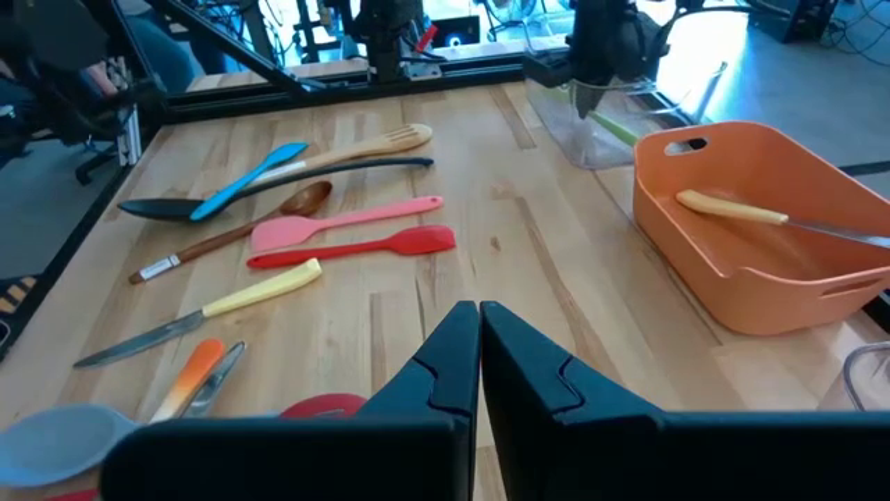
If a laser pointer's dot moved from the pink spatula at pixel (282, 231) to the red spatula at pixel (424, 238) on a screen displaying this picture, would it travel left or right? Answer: right
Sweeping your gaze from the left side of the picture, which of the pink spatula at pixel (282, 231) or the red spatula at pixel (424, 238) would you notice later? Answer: the red spatula
